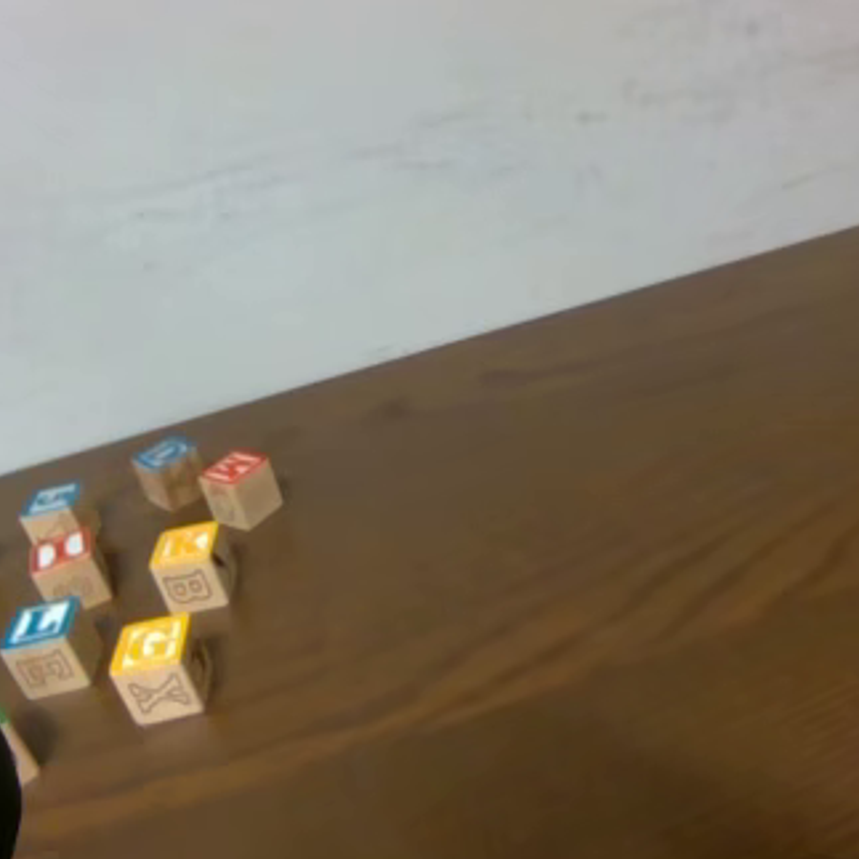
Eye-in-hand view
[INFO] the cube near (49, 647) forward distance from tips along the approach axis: 232 millimetres
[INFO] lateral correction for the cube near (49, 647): Left
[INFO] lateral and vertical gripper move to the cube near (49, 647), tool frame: Left: 167 millimetres / down: 150 millimetres
